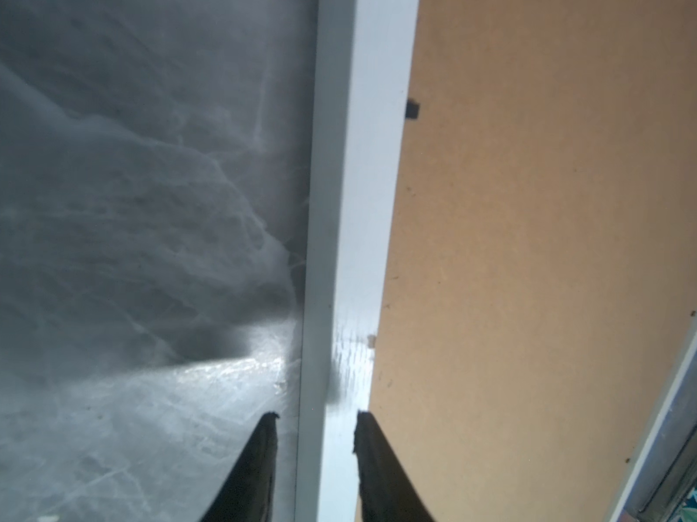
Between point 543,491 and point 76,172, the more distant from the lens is point 543,491.
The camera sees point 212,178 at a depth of 87 mm.
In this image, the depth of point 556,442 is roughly 241 mm.
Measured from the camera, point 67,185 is 71 mm away.
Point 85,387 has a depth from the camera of 85 mm.
